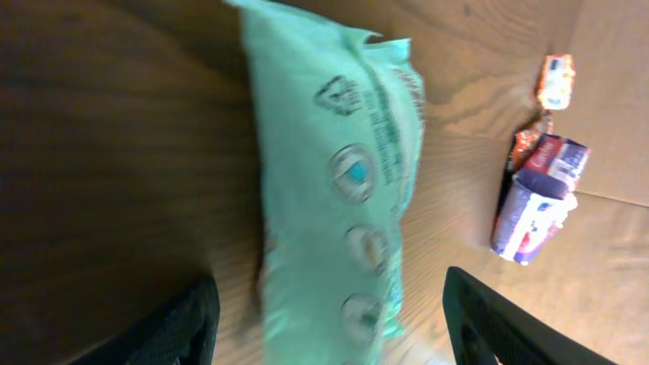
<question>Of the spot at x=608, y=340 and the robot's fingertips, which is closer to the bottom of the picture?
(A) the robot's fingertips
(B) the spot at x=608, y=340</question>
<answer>(B) the spot at x=608, y=340</answer>
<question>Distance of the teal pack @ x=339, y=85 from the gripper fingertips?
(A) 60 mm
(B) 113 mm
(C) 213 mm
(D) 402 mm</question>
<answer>(A) 60 mm</answer>
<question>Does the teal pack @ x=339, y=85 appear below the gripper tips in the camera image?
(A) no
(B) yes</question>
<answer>(A) no</answer>
